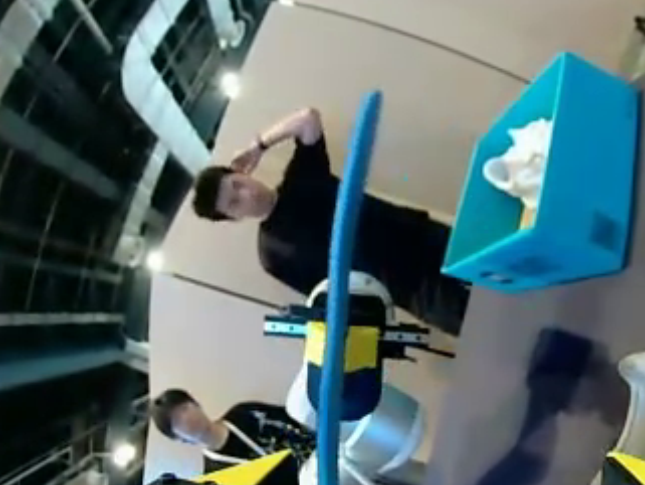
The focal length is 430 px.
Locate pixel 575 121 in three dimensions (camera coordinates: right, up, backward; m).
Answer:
(0.314, 0.171, -0.466)

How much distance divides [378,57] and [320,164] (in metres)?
0.710

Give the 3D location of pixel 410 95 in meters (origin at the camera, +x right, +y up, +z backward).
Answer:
(0.386, 0.715, -1.935)

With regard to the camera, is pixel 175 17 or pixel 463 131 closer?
pixel 463 131

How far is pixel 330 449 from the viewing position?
0.672ft

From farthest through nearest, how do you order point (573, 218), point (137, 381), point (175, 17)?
point (137, 381) > point (175, 17) > point (573, 218)

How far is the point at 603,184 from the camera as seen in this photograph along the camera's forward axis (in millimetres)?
449

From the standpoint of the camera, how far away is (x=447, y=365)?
1697mm

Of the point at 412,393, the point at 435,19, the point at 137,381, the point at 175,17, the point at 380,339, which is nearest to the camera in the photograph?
the point at 380,339

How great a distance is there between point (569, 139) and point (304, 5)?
73.25 inches

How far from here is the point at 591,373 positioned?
0.427 metres

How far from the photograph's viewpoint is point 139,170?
5.491 m

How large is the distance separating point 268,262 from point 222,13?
4943 mm

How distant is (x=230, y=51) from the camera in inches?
223.56

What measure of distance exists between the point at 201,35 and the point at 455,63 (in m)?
4.629

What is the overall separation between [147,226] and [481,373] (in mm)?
6038

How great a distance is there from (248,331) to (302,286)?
0.352m

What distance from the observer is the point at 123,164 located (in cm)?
519.3

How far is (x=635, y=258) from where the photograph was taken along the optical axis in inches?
16.01

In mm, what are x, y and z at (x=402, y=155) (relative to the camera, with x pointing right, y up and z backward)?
(364, 413, -1962)

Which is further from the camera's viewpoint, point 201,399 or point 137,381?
point 137,381

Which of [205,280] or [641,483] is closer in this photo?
[641,483]

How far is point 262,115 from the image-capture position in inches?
79.19
